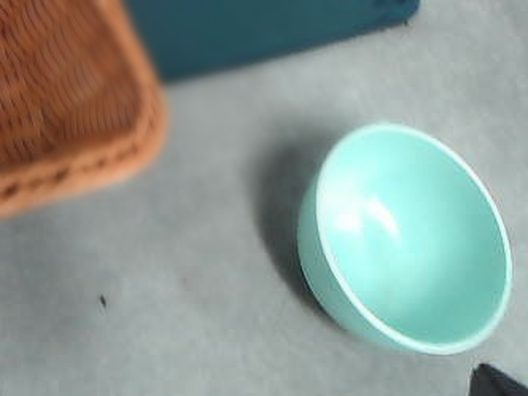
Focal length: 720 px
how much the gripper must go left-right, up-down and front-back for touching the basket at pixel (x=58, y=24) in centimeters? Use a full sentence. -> The hand-frame displacement from the fingertips to the basket at pixel (x=58, y=24) is 8.3 cm to the left, 3.7 cm up and 23.9 cm forward.
